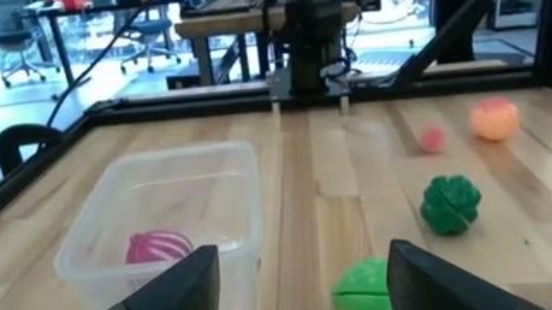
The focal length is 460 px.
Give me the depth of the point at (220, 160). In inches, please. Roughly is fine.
16 in
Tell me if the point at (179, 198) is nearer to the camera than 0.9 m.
yes
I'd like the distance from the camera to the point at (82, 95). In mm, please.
3516 mm
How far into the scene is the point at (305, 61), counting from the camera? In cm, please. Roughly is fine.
72 cm
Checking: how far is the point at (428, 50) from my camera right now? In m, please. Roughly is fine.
0.71 m
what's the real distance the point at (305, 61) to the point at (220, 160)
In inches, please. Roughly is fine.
15 in
